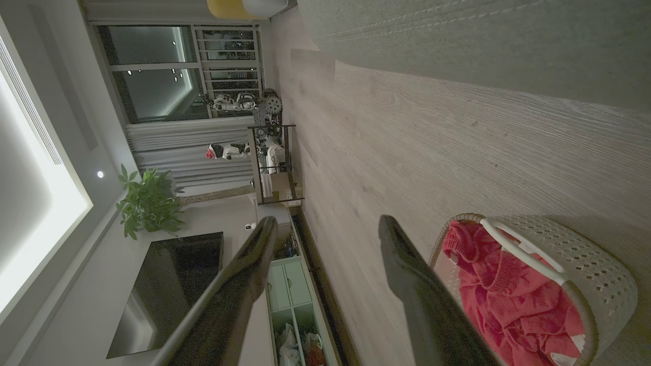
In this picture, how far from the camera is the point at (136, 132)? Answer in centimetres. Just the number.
350.3

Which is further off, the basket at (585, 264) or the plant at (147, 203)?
plant

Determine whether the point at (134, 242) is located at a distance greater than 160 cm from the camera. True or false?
true

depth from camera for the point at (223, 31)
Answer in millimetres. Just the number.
3380

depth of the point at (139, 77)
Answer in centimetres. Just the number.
333.2

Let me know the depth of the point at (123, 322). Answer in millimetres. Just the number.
2074

